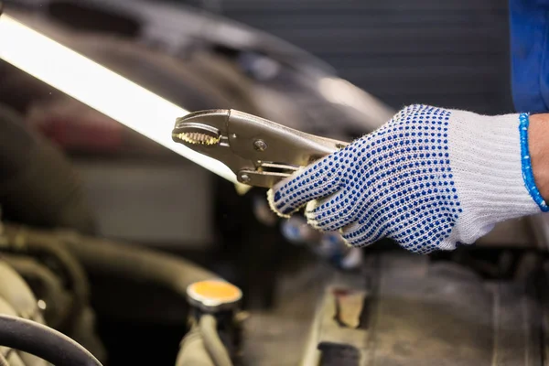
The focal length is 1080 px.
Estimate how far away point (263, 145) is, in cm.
82.8
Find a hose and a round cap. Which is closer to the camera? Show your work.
Hose: pixel (135, 263), depth ~ 125.2 cm
Round cap: pixel (213, 295), depth ~ 97.6 cm
Comparison: 97.6 < 125.2
Closer to the camera: round cap
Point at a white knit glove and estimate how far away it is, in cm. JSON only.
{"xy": [419, 179], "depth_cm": 80.0}
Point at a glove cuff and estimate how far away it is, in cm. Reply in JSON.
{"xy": [490, 173], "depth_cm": 79.2}
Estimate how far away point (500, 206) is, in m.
0.799
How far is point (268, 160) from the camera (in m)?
0.838
